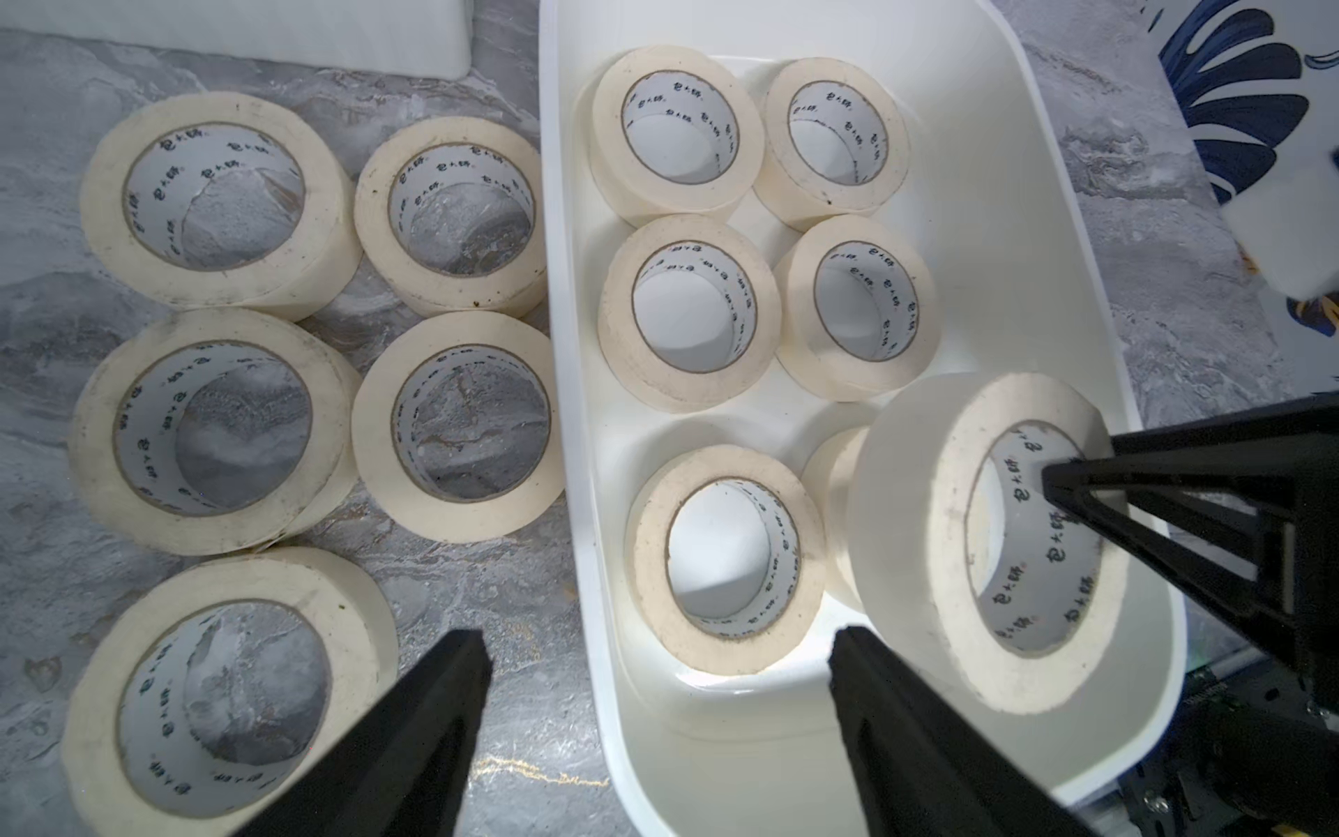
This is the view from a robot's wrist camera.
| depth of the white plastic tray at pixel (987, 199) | 34.5 centimeters |
